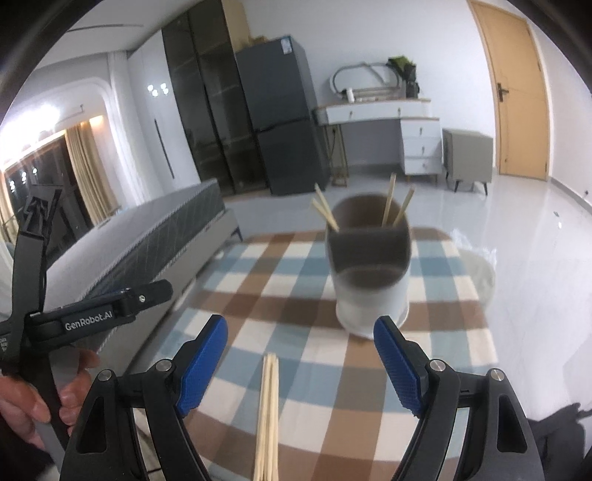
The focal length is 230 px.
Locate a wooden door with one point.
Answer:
(517, 92)

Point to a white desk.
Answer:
[384,114]

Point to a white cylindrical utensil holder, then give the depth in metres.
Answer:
(372, 281), 0.271 metres

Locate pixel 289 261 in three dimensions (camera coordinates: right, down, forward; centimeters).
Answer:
(-2.8, 1.0, 52.3)

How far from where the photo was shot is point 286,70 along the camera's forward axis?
1.298 metres

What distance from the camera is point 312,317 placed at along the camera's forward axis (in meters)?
0.373

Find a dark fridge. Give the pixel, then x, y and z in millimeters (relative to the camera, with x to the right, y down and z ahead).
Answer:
[281,118], at (-160, -1088, 1554)

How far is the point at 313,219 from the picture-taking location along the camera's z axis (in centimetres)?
148.4

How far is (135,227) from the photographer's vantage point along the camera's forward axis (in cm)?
88.9

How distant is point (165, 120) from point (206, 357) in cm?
271.9

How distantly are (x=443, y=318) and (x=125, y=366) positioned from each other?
952 millimetres

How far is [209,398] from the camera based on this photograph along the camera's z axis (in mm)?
273

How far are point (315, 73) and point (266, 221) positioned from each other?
1.536 m

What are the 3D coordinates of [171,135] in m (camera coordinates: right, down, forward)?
(-1.417, -1.318, 1.923)

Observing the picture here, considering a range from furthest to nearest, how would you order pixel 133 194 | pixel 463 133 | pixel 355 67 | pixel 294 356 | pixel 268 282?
pixel 133 194, pixel 355 67, pixel 463 133, pixel 268 282, pixel 294 356

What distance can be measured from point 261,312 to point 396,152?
2193 mm

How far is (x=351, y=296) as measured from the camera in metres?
0.270

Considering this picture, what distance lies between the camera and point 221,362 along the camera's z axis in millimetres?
328

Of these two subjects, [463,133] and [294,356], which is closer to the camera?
[294,356]

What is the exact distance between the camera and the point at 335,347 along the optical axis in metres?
0.315

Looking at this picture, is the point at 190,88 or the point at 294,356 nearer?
the point at 294,356
